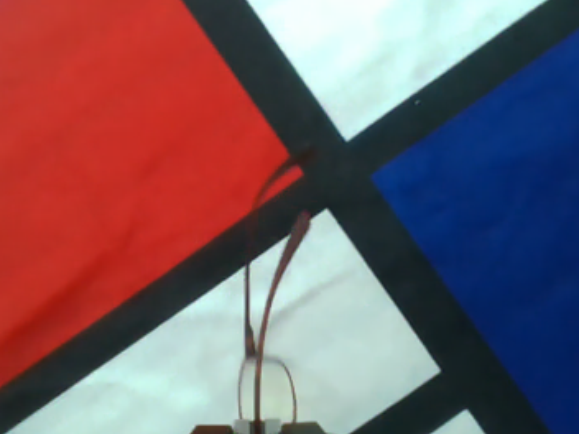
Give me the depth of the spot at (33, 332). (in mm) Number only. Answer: 404
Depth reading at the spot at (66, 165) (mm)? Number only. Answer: 412
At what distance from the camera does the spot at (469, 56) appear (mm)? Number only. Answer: 402
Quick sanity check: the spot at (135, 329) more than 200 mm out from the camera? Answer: Yes
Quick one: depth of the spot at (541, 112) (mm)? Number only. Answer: 397
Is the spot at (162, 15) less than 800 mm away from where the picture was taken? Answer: Yes
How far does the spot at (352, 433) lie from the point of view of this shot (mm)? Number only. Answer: 386
